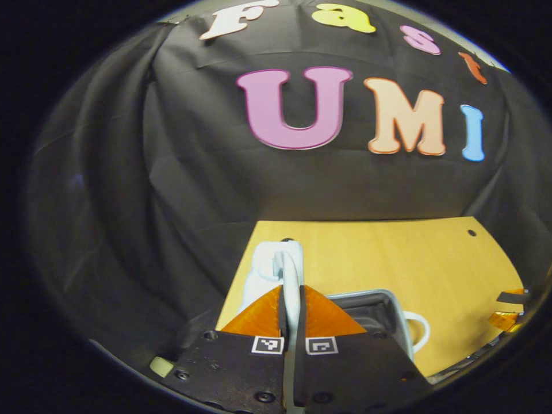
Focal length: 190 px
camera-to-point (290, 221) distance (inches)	28.9
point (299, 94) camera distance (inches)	17.1
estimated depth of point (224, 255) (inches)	33.0
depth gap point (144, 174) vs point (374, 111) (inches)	6.1
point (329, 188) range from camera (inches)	24.1
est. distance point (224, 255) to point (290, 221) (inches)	15.1
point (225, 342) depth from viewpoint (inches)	2.3
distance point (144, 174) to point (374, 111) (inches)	33.6
